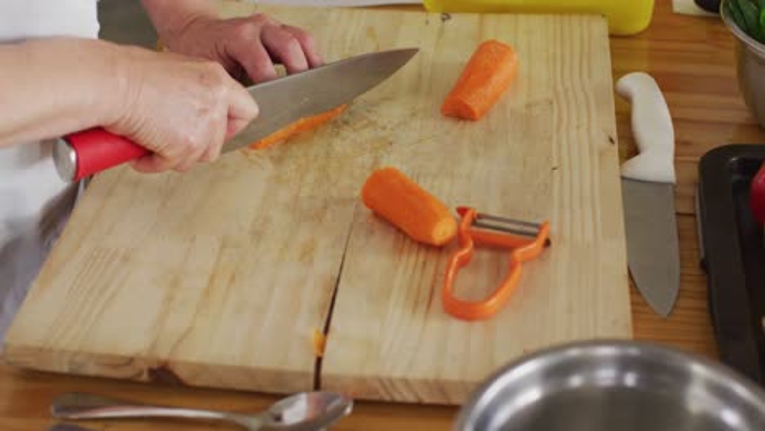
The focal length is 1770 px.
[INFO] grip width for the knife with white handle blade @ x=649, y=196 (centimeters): 4
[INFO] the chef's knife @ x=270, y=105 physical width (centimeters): 5
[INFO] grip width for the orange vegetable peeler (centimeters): 6
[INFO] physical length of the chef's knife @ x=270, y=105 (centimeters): 33
